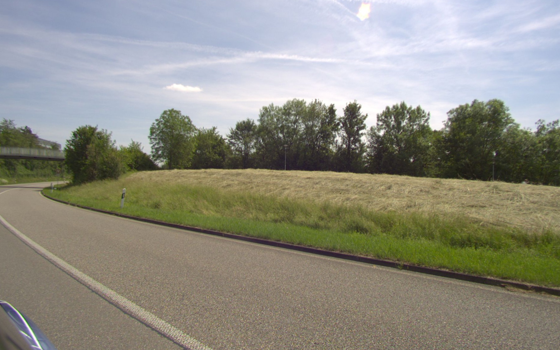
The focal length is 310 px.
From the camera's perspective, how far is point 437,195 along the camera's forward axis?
11141 mm

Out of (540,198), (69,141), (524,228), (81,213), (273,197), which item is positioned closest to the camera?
(524,228)

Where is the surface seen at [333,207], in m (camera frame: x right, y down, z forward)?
(1.84, 1.10, 10.80)

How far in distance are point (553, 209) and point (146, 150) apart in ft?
166

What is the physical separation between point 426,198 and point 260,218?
231 inches

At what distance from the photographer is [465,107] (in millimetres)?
35404

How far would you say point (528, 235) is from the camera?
6781mm

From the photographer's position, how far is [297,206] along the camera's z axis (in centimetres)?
1107

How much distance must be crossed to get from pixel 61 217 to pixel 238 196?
737cm

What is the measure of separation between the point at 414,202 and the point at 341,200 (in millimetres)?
2664

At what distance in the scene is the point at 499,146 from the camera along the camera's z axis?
3639 centimetres

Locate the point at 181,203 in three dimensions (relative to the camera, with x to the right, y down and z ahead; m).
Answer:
(-4.90, 1.37, 15.30)

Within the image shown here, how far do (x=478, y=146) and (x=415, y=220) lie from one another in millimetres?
30144

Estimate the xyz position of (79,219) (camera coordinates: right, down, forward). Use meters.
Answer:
(-8.15, 1.74, 12.54)

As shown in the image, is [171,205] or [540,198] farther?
[171,205]

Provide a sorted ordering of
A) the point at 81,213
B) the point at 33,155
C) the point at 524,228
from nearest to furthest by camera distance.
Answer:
the point at 524,228 → the point at 81,213 → the point at 33,155

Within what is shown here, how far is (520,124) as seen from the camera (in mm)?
33894

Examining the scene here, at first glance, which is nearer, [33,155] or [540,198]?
[540,198]

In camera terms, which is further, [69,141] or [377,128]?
[69,141]

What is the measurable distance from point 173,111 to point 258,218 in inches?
1875

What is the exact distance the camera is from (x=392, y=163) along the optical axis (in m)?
40.3

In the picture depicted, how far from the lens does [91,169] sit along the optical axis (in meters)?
39.4

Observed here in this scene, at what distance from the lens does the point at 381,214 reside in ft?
30.3
